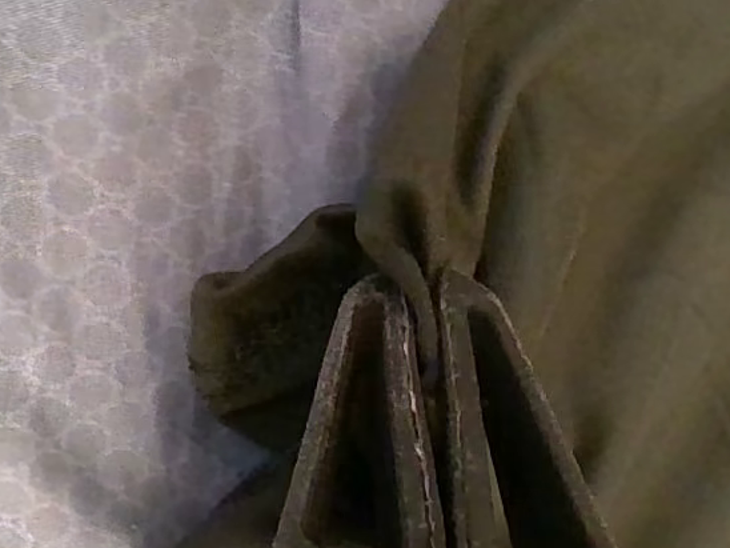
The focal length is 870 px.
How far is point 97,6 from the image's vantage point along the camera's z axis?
0.13 m

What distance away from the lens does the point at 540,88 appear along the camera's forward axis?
0.487 ft

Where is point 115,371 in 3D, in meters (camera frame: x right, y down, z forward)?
(-0.040, 0.015, 0.135)

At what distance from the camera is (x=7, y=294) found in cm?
12.9

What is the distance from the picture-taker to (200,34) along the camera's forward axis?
13.7 centimetres

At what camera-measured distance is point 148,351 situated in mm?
137

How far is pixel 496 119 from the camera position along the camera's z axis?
0.469ft

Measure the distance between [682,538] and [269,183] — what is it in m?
0.11

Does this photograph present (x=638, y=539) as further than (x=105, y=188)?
Yes

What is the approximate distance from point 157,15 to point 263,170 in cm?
2.8

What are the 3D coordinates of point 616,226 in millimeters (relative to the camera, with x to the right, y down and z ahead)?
(46, -9, 161)

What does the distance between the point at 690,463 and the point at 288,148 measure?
0.329 ft

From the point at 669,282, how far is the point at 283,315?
0.07 metres

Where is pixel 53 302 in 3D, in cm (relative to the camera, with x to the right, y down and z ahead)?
(-4.8, 0.4, 13.2)

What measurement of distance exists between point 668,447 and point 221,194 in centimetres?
9.9

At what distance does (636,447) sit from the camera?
16.4 centimetres

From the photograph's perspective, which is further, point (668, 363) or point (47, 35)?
point (668, 363)

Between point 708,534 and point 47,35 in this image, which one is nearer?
point 47,35

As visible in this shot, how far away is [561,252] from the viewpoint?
153mm

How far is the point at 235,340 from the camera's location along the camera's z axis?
0.14m

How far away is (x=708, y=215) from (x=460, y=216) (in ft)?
0.17
